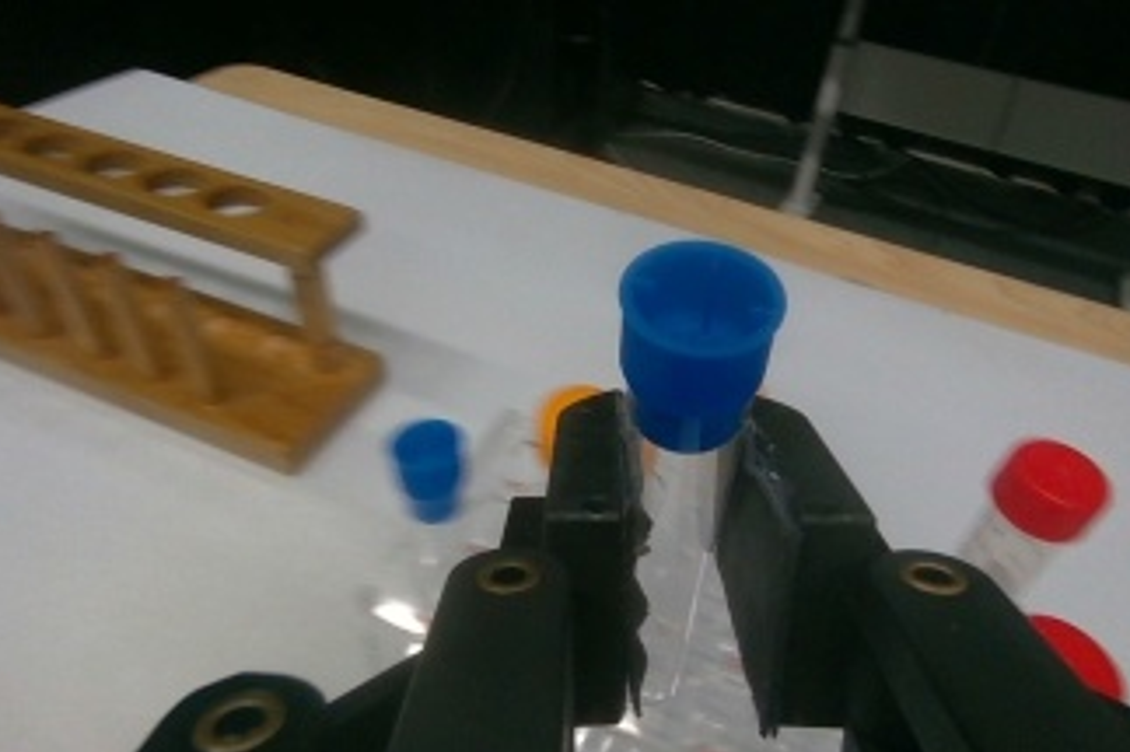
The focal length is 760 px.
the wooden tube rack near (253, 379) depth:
319 millimeters
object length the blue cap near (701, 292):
19 millimeters
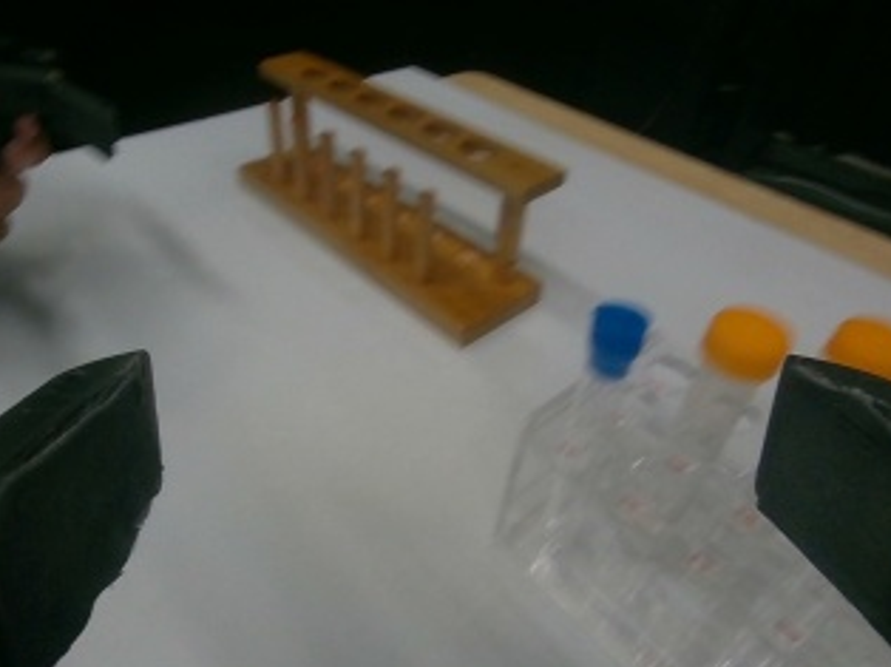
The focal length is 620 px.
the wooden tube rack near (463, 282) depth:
361 millimeters
